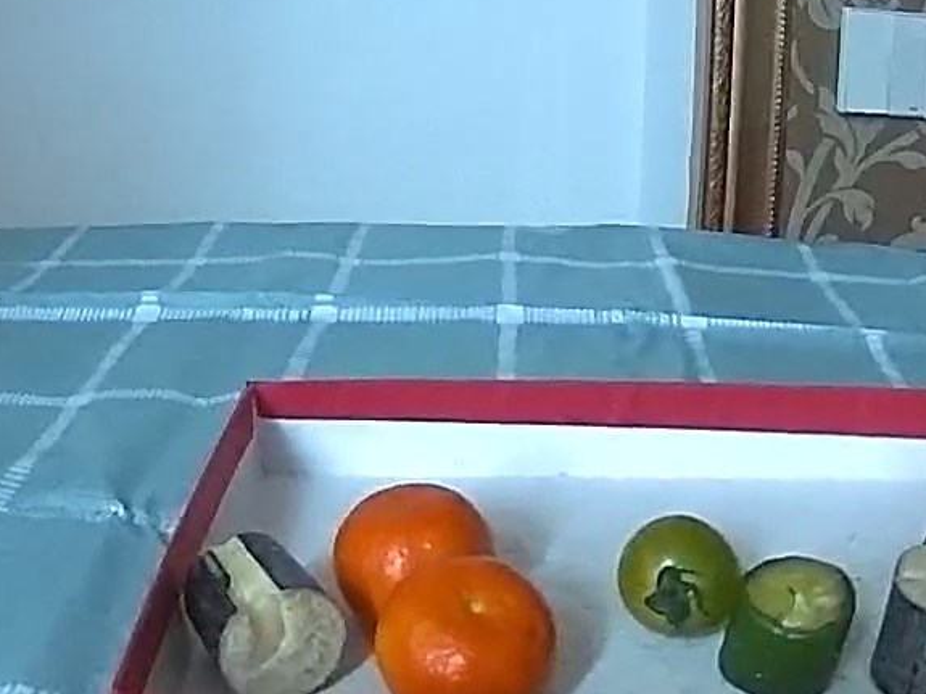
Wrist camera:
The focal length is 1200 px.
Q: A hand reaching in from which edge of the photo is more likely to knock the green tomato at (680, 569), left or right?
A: Right
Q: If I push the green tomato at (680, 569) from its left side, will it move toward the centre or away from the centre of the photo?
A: Away from the centre
